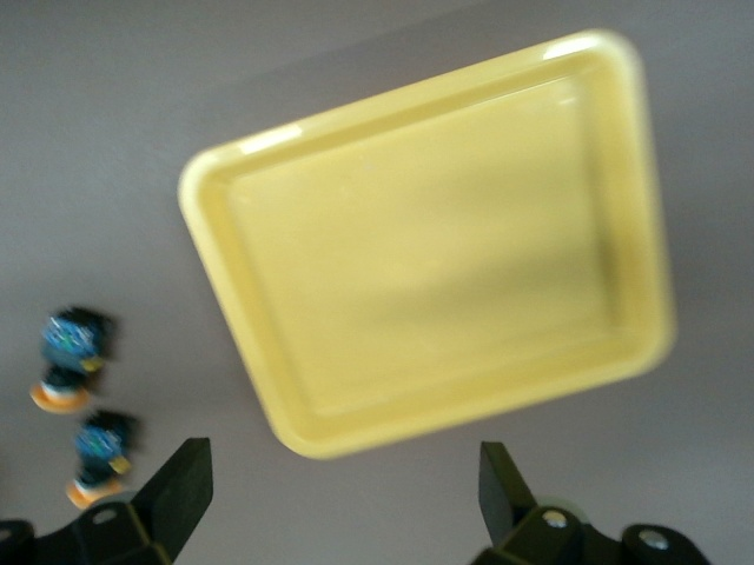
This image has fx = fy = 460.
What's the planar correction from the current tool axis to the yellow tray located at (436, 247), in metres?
0.059m to the right; 0.065m up

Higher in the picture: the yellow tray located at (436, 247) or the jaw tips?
the yellow tray located at (436, 247)

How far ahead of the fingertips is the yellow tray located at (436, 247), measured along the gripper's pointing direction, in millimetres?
218mm

